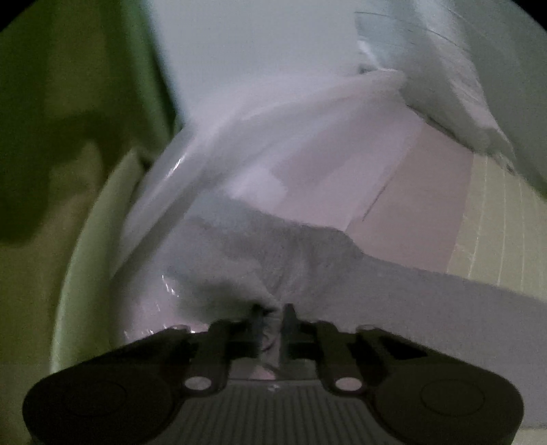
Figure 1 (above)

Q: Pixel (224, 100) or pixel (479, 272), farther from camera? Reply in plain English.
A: It's pixel (224, 100).
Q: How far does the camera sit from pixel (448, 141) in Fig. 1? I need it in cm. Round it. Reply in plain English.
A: The camera is 32 centimetres from pixel (448, 141) in Fig. 1.
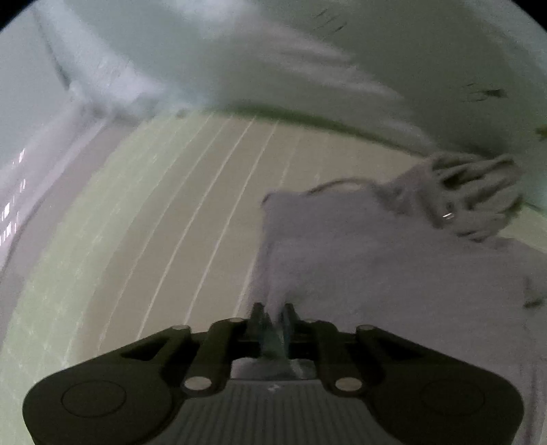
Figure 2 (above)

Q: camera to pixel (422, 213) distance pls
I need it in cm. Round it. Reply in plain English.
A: That's 22 centimetres.
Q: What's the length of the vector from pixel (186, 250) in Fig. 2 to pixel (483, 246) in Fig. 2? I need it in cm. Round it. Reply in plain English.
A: Close to 30 centimetres.
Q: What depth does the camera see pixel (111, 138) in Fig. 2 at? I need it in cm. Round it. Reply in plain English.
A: Approximately 36 centimetres.
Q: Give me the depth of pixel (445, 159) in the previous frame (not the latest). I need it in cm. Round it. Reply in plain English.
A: Roughly 29 centimetres from the viewpoint.
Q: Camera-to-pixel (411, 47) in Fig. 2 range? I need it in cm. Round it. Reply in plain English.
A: It's 19 centimetres away.
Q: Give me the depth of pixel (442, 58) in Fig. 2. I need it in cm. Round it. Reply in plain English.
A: It's roughly 18 centimetres from the lens.
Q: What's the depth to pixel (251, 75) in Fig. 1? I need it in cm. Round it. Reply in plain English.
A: Pixel (251, 75) in Fig. 1 sits about 24 centimetres away.
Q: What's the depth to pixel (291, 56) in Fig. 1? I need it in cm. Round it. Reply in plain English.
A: It's 26 centimetres away.
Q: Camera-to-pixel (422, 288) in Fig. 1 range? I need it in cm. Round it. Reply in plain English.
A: 19 centimetres, roughly.
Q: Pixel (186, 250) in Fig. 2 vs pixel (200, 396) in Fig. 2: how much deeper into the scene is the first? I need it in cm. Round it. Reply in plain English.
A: 18 centimetres behind.
